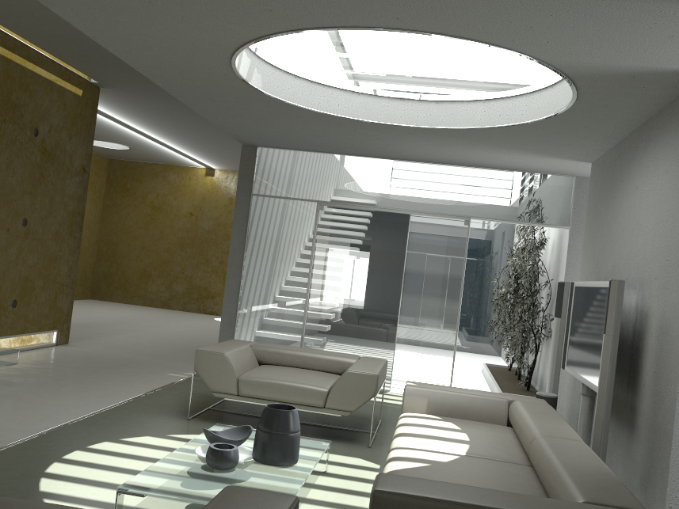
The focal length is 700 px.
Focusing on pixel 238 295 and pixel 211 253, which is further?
pixel 211 253

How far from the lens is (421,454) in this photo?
3.64 m

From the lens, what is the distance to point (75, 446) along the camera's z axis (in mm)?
4519

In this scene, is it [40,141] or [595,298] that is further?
[40,141]

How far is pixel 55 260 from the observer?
27.6ft

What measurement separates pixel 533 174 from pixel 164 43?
473 centimetres

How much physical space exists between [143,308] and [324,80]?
1059 cm

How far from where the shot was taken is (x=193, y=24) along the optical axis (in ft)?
13.9

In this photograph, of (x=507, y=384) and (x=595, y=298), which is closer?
(x=595, y=298)

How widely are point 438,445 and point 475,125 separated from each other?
124 inches

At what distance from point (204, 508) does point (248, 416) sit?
3946 mm

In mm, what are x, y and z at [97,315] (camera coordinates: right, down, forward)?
(-4428, 1115, 12837)

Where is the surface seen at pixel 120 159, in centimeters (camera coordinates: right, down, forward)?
(-505, -219, 1623)

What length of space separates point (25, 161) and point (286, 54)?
366 centimetres

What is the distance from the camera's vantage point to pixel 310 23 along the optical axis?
399cm

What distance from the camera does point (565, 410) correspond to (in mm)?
6988

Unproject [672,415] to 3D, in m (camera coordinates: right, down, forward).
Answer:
(1.89, 0.91, 3.97)

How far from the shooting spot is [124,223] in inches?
638

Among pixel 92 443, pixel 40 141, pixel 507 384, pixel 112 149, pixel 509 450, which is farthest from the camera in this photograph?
pixel 112 149

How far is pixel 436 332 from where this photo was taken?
26.3ft

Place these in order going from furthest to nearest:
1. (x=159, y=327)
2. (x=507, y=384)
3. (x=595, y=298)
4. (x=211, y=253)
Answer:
(x=211, y=253) → (x=159, y=327) → (x=507, y=384) → (x=595, y=298)

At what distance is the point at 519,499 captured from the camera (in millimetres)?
2536

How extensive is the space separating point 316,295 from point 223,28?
4.40 m
